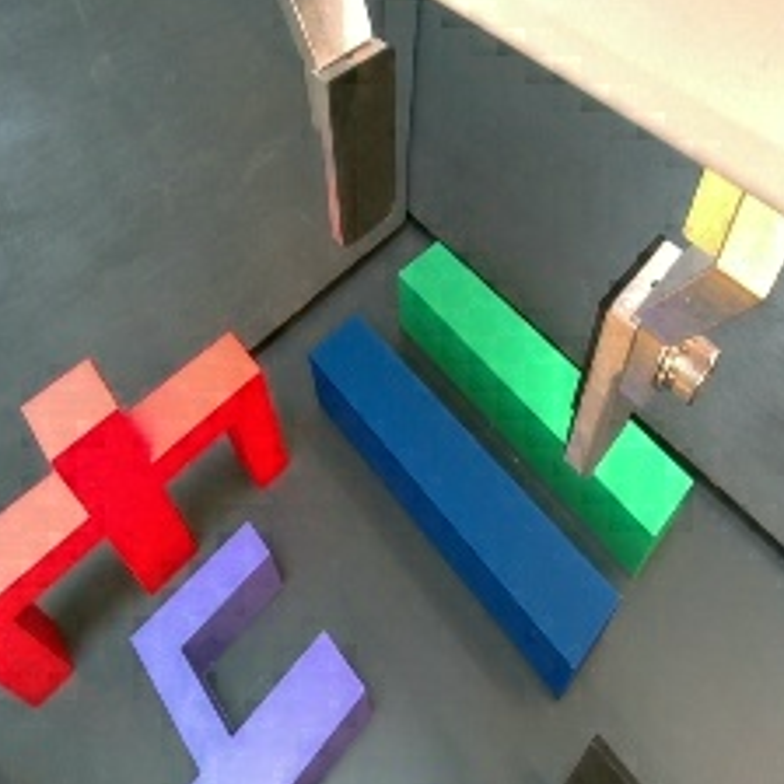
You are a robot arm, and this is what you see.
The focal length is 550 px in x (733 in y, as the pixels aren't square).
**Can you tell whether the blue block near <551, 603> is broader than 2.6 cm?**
yes

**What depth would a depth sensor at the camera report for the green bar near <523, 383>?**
approximately 31.9 cm

